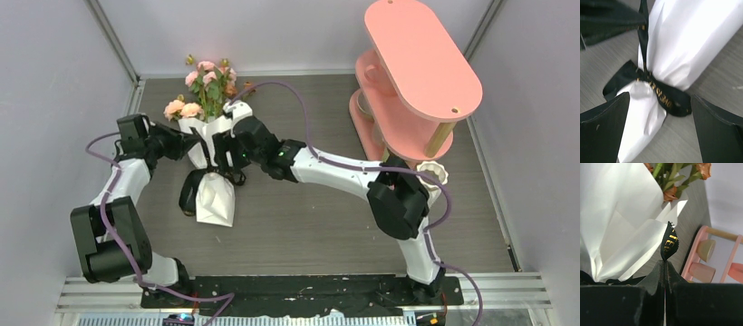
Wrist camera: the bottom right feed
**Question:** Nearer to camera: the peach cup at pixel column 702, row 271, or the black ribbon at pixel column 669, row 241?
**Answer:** The black ribbon, by the look of it.

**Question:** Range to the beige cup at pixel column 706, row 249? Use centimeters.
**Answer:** Depth: 60.2cm.

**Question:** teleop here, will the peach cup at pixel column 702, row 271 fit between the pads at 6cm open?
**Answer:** No

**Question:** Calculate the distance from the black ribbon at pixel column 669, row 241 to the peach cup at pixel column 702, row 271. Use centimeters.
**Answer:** Around 51.3cm, point to point.

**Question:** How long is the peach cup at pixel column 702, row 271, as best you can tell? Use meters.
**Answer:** Maybe 0.114m.

